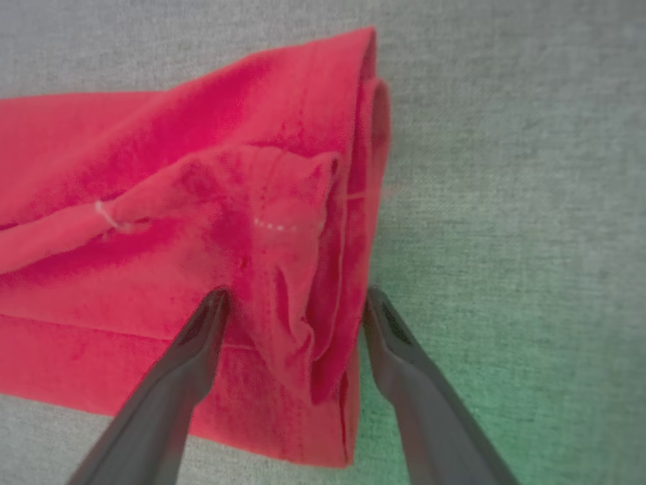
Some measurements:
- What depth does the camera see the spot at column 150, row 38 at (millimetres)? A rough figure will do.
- 108 millimeters
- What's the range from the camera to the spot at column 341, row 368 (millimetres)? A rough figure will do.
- 93 millimeters
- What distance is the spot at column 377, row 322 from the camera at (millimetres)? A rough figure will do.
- 84 millimeters
